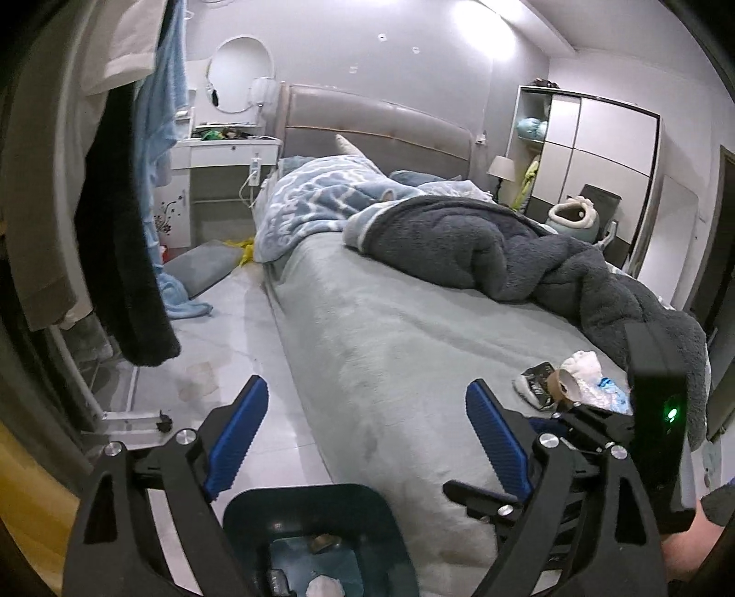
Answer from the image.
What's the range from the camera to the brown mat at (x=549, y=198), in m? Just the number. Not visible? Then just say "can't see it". can't see it
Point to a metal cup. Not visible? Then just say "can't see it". can't see it
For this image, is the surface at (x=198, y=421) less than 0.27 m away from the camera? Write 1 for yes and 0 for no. 0
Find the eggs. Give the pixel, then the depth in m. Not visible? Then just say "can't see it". can't see it
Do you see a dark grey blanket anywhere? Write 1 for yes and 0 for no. 1
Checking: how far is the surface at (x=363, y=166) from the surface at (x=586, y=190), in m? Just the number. 1.85
